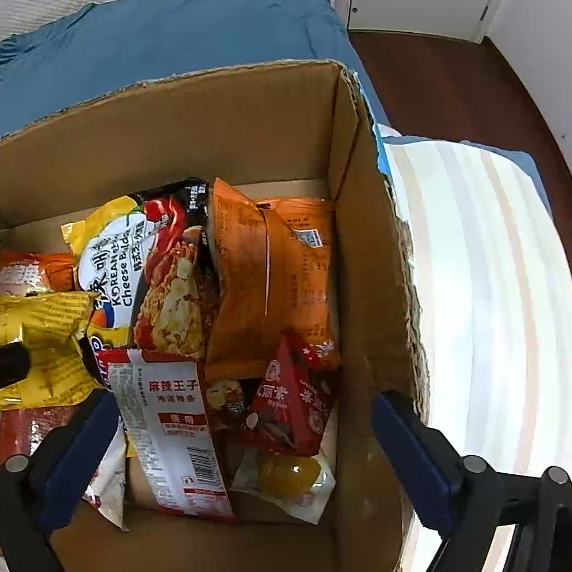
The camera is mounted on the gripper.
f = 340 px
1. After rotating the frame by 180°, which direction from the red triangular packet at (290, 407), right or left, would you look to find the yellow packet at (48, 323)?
Right.
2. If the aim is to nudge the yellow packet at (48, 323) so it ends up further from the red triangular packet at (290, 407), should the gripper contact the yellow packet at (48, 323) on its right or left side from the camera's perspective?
Right.
